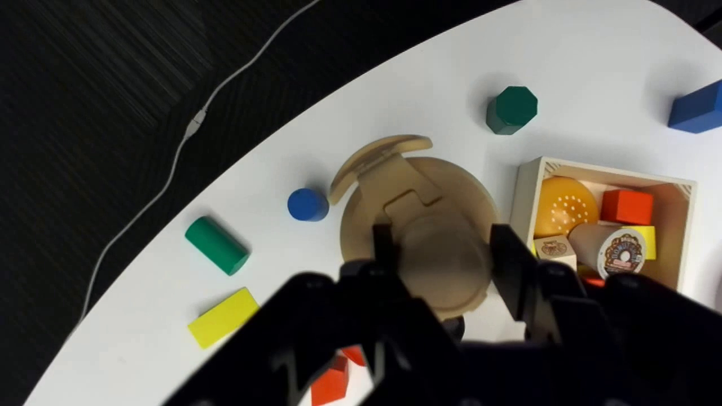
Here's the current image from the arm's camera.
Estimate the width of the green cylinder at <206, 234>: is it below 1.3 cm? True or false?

false

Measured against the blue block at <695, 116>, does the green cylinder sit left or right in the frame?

left

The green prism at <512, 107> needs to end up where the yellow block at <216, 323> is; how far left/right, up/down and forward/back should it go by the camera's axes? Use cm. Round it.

left 29 cm; down 21 cm; forward 3 cm

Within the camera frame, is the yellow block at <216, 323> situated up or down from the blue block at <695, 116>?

down

